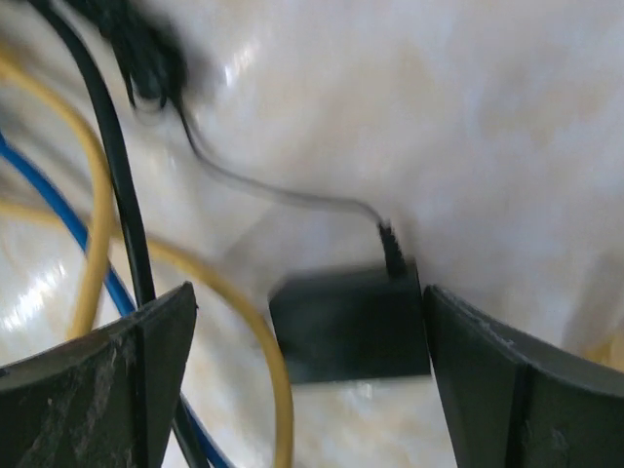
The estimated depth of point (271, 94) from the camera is 146 millimetres.
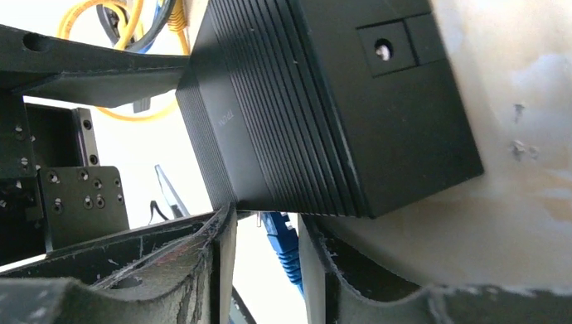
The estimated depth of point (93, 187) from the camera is 185 millimetres.
